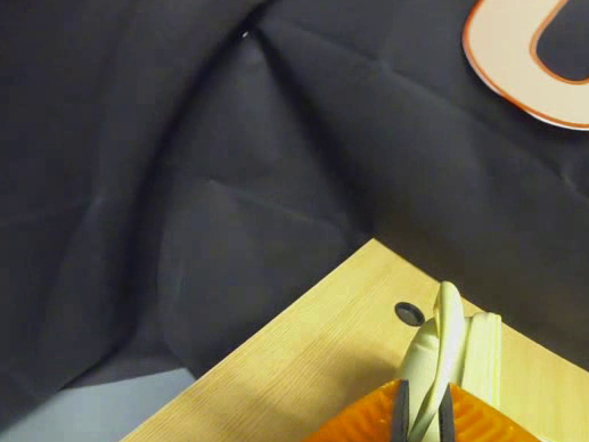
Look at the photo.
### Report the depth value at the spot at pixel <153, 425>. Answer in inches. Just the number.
11.0

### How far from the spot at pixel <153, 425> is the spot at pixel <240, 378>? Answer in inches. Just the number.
4.8

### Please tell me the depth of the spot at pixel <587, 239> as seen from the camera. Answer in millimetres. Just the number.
427

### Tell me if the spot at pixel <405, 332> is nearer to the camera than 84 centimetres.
Yes.

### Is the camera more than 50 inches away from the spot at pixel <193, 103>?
No.

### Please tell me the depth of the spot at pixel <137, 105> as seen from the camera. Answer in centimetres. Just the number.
56.2

